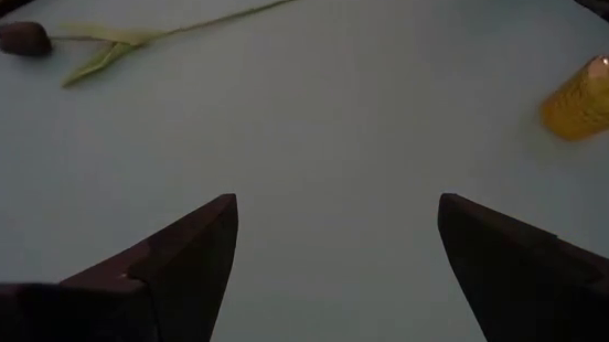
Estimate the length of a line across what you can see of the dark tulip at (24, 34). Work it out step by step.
True size ≈ 3.4 cm
Opposite edges: (24, 21), (24, 55)
Size in the image = 55 - 21 = 34 px
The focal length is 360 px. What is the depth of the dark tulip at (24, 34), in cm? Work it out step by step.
Depth = focal length × true size / size in the image = 360 × 3.4 / 34 = 36.0 cm
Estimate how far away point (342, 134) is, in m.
0.38
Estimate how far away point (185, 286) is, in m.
0.07
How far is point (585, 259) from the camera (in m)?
0.07
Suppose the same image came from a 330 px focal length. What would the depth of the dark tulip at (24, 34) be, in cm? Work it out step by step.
Depth = focal length × true size / size in the image = 330 × 3.4 / 34 = 33.0 cm
